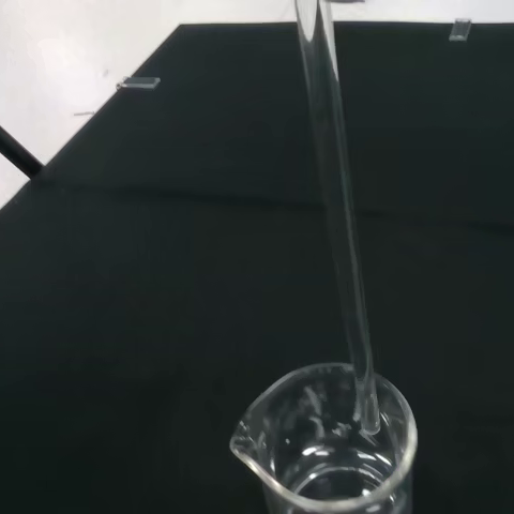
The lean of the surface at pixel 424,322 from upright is 90 degrees.
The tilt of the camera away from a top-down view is 48 degrees.
